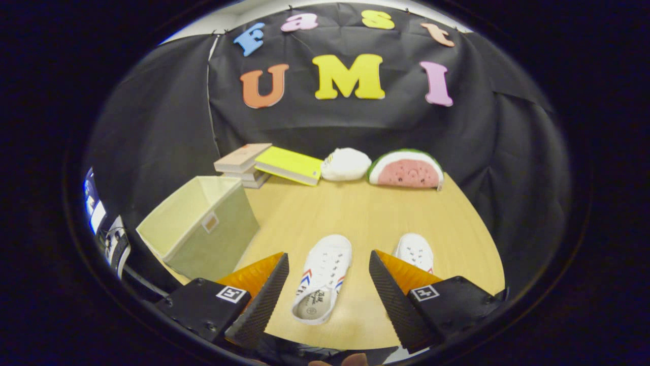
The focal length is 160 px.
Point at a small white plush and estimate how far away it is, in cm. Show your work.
Location: (346, 164)
Opposite edges: (321, 164), (370, 164)
Size in the image = 370 − 321 = 49 px
True size ≈ 18.9 cm
Distance = focal length × true size ÷ size in the image = 160 × 18.9 ÷ 49 = 61.7 cm
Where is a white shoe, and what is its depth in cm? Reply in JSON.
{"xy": [328, 262], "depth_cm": 25.5}
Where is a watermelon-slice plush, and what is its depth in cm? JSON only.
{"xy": [404, 168], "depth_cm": 52.5}
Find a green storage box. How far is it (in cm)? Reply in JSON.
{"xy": [197, 230], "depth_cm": 19.7}
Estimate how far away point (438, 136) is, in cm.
69.2
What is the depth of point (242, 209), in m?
0.329
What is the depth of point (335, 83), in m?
0.666
